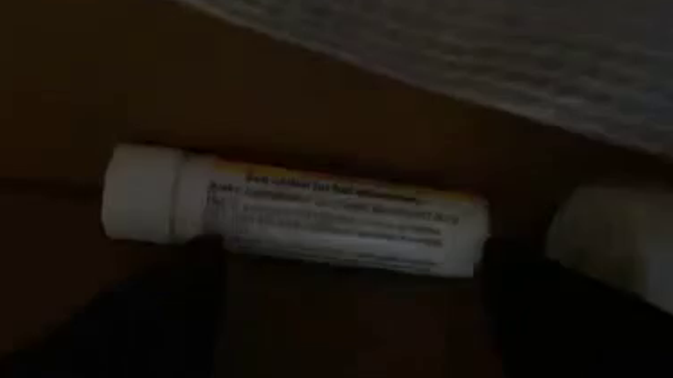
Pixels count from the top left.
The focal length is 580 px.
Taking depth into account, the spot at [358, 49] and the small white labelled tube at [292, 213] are 3.2 centimetres apart.
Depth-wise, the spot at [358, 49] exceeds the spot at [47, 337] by 3.7 centimetres.
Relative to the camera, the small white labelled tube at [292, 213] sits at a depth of 10.8 centimetres.
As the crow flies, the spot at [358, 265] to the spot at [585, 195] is 4.5 centimetres.
